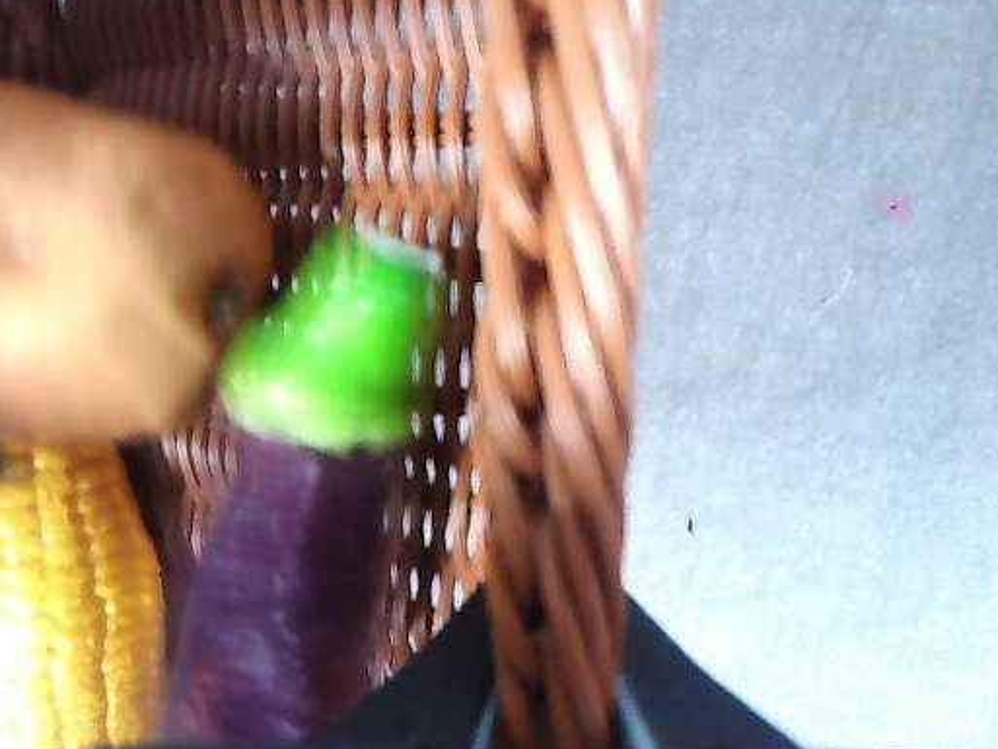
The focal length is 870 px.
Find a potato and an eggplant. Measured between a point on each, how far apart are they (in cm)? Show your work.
Potato: at (102, 240), depth: about 15.4 cm
Eggplant: at (318, 384), depth: about 15.8 cm
Offset across the image: about 4.4 cm
Depth offset = 15.8 - 15.4 = 0.4 cm
Total distance = sqrt(offset across the image^2 + depth offset^2) = sqrt(4.4^2 + 0.4^2) = 4.4 cm
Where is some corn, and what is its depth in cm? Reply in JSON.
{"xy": [53, 570], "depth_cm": 19.1}
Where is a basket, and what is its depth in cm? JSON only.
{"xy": [448, 98], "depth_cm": 16.7}
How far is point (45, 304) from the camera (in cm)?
15.4
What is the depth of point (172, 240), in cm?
15.8
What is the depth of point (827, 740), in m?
0.33
